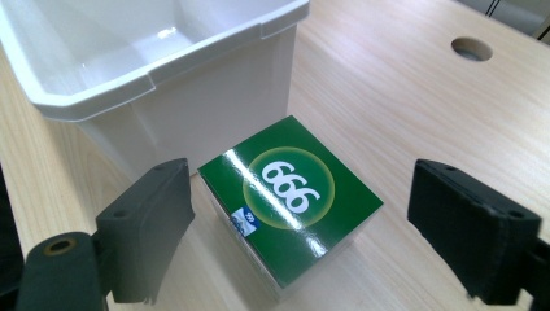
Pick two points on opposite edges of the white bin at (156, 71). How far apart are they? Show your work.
Actual size ≈ 17.5 cm
Edges: (23, 90), (288, 90)
Size in pixels = 288 - 23 = 265 px
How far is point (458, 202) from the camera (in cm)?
7.6
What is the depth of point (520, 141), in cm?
28.2
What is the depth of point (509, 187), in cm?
25.5
